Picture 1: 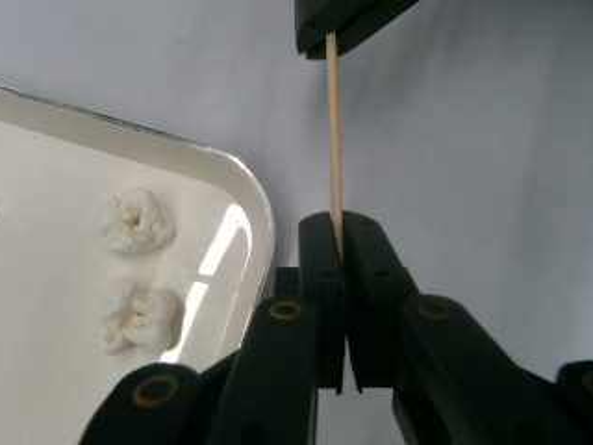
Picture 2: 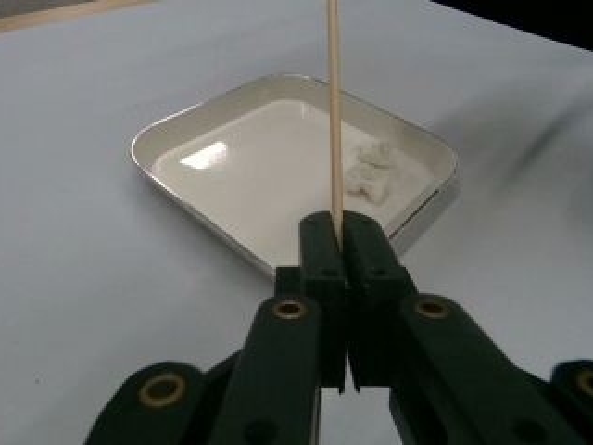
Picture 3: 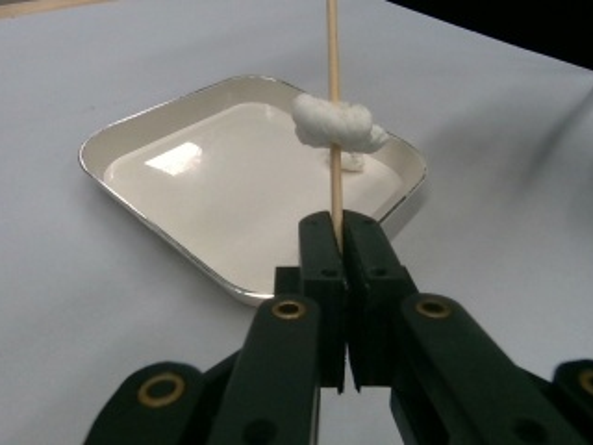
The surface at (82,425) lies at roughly 0.132 m from the camera.
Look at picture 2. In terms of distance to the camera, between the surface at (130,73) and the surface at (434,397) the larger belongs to the surface at (130,73).
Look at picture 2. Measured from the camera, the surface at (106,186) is 0.224 m away.
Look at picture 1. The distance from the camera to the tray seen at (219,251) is 0.141 m.
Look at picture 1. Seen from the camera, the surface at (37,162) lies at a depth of 0.147 m.
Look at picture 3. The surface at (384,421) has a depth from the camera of 0.145 m.
